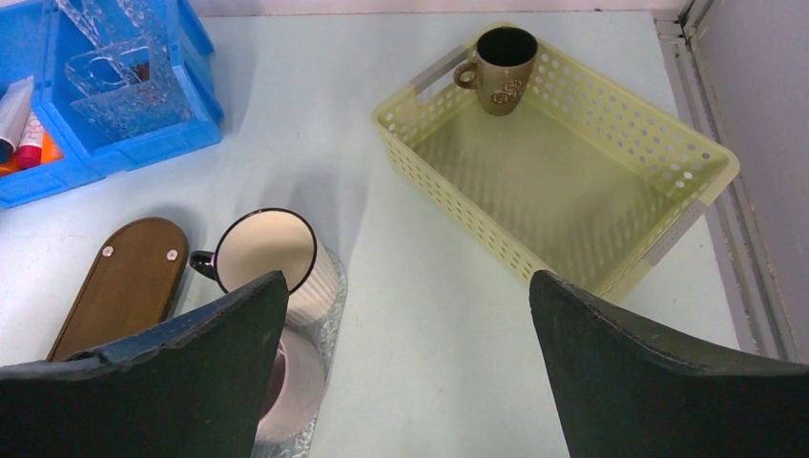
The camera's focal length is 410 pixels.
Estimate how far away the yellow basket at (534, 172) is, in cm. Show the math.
True size ≈ 21.3 cm
Edges: (472, 234), (610, 82)
Size in pixels = √((610 - 472)² + (234 - 82)²) = 205 px
Depth = focal length × true size / size in pixels = 410 × 21.3 / 205 = 42.6 cm
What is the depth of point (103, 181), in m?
0.520
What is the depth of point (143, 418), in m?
0.069
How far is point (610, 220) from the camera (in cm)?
43.7
